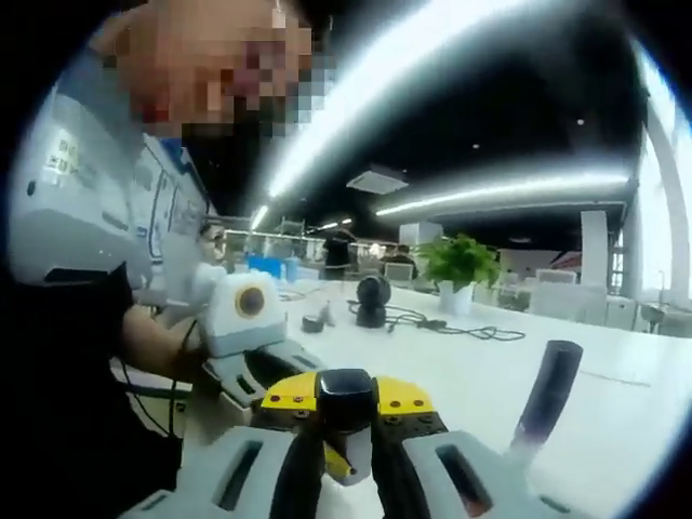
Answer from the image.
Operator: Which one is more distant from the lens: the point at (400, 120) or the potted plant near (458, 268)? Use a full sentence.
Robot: As for the point at (400, 120) and the potted plant near (458, 268), the farther away is the point at (400, 120).
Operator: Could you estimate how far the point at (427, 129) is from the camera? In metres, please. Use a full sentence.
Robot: Seen from the camera, the point at (427, 129) lies at a depth of 2.3 m.
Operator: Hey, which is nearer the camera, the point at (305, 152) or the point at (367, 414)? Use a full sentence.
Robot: Between the point at (367, 414) and the point at (305, 152), the nearer to the camera turns out to be the point at (367, 414).
